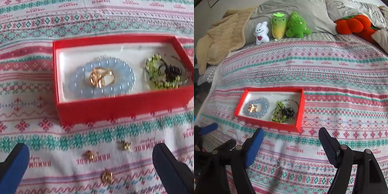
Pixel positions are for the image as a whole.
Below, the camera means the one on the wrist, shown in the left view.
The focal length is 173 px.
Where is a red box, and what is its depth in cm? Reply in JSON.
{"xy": [125, 107], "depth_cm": 19.6}
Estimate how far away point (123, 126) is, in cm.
21.2
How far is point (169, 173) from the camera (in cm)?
8.4
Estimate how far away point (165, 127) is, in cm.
21.2
